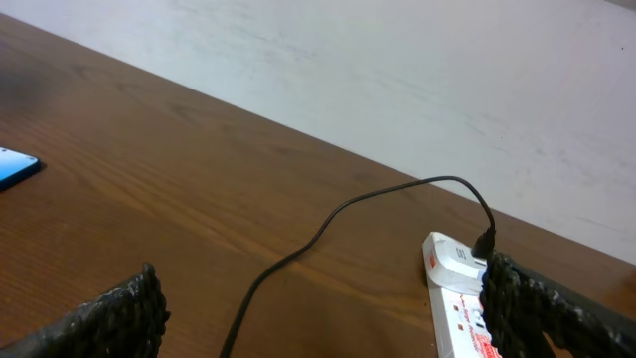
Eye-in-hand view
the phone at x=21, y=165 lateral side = left
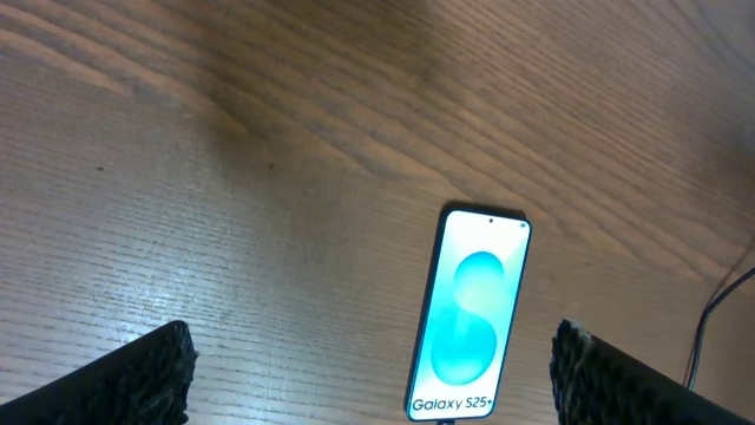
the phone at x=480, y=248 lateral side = right
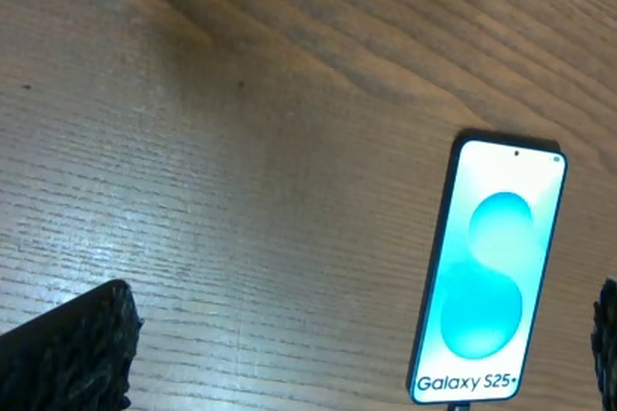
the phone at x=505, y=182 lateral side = right
